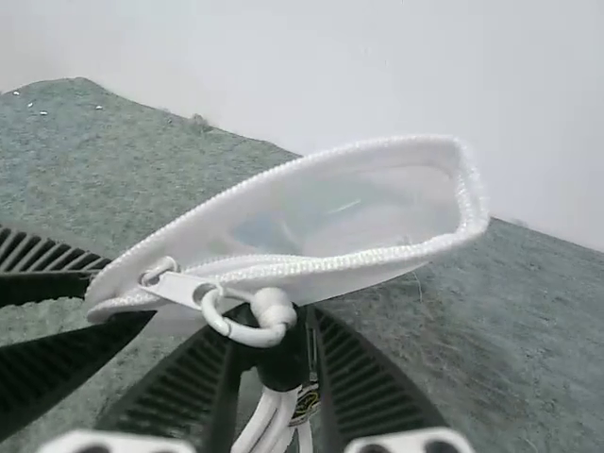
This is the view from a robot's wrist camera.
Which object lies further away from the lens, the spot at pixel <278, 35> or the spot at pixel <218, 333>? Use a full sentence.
Between the spot at pixel <278, 35> and the spot at pixel <218, 333>, the one lying at greater depth is the spot at pixel <278, 35>.
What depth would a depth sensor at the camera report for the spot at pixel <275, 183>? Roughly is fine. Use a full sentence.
In camera coordinates, the spot at pixel <275, 183> has a depth of 13 centimeters.
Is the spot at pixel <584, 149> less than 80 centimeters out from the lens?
yes
